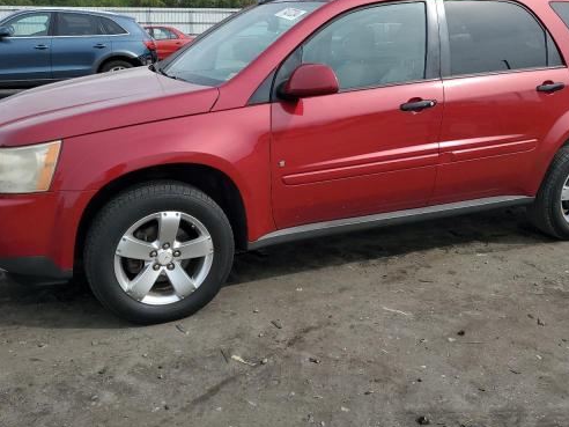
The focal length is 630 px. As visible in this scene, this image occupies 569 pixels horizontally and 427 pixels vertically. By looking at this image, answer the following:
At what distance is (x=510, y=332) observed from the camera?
3.22 meters

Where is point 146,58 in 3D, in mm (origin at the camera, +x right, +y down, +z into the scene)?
(-2465, -2766, 11267)

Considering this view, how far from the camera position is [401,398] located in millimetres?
2674

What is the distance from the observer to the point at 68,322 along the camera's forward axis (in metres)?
3.35

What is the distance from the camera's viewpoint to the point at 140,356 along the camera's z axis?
9.87 feet

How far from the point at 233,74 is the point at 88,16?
8.82 meters

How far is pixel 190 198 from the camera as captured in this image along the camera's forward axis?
317 cm

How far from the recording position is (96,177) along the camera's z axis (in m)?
3.00

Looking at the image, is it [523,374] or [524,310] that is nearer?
[523,374]

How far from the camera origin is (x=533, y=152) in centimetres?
406

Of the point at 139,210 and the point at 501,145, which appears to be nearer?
the point at 139,210

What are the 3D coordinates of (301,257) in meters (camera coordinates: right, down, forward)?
(0.11, 0.29, 4.19)

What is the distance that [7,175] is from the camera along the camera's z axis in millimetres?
2986

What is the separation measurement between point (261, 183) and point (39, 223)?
1.11 m

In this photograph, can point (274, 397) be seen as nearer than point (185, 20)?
Yes

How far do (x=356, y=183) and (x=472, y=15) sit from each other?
1324mm

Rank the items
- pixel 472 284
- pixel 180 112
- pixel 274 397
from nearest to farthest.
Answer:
1. pixel 274 397
2. pixel 180 112
3. pixel 472 284

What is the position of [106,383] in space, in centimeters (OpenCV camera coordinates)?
(-77, 74, 279)

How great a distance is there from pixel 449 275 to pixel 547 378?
1.15 metres

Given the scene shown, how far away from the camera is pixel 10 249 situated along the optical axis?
3024 mm

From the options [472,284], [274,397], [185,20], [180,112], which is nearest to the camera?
[274,397]

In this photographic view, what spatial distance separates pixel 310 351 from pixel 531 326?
1.18m

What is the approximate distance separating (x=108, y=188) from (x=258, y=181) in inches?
29.9
